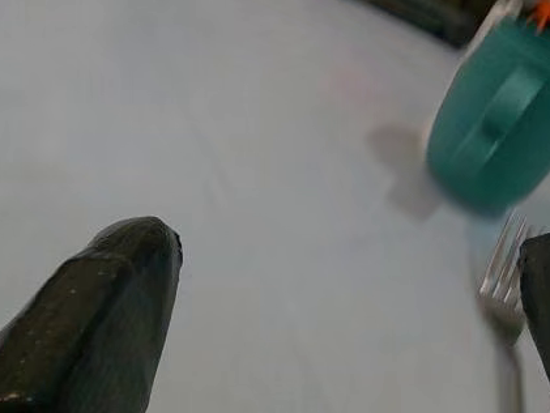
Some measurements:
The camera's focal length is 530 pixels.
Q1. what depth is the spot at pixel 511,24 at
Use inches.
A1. 10.4

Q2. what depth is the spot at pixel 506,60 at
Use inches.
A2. 9.8

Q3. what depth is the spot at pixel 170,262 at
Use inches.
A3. 3.7

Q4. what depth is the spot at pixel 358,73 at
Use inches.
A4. 14.8

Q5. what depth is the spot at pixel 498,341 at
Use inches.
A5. 8.0

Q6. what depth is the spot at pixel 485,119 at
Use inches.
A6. 9.9

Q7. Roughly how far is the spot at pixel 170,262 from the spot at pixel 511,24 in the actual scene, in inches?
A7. 9.6

